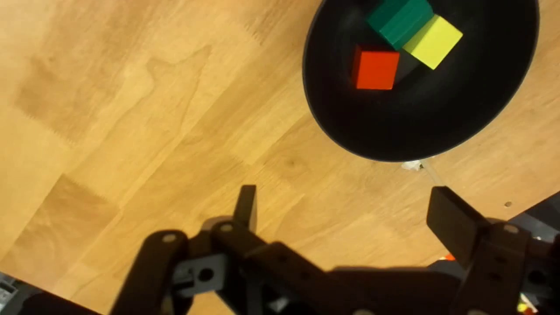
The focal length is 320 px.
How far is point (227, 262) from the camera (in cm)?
11.1
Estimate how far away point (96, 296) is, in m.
0.498
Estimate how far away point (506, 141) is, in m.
0.351
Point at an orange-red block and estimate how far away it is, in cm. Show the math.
Location: (376, 69)
Endpoints: (356, 69), (396, 71)
Span in the image = sqrt((396 - 356)**2 + (71 - 69)**2) = 40 px
Physical span ~ 3.5 cm
Depth = focal length * physical span / span in the image = 320 * 3.5 / 40 = 28.0 cm
